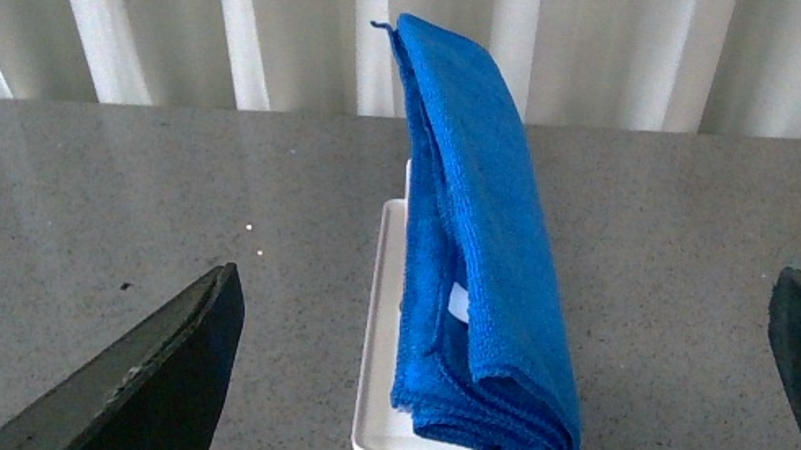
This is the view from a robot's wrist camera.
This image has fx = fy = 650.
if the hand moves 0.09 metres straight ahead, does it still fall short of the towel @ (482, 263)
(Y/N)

Y.

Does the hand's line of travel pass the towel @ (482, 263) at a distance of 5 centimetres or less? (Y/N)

N.

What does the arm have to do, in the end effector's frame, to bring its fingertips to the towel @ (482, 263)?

Right by 0.010 metres, then down by 0.116 metres, then forward by 0.149 metres.

